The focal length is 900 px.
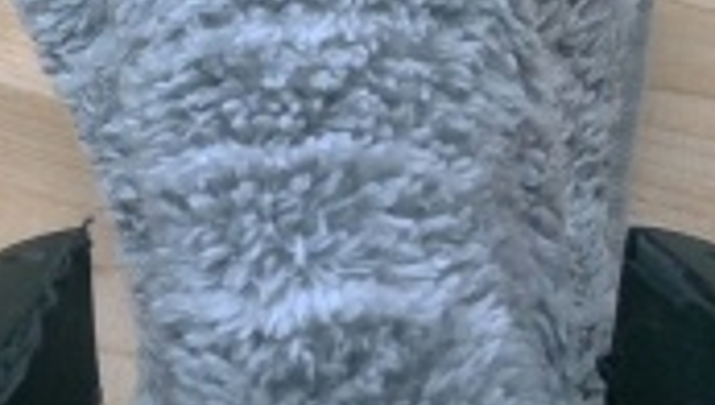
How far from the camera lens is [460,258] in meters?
0.070

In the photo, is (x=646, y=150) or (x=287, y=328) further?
(x=646, y=150)

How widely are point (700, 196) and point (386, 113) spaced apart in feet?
0.268

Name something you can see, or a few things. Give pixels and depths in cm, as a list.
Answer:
- cloth (340, 163): 7.0 cm

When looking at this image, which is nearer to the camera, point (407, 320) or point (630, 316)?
point (407, 320)

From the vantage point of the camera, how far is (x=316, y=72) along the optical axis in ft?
0.236

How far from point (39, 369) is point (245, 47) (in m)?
0.034

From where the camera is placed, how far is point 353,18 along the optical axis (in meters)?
0.074

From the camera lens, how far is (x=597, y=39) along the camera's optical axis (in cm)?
9.5

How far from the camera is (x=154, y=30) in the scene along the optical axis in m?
0.078

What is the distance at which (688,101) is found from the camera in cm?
14.3

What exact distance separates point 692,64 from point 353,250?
9.7 centimetres

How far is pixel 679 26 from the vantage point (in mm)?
149

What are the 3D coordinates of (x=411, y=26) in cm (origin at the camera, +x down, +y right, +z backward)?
(-1.4, 0.4, -7.5)

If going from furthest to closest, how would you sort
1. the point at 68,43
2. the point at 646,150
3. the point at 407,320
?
the point at 646,150 > the point at 68,43 > the point at 407,320

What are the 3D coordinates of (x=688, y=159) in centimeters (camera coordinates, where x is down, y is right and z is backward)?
(-0.6, 4.9, -14.0)

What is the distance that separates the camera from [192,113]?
2.93 inches

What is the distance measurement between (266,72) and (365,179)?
12 mm
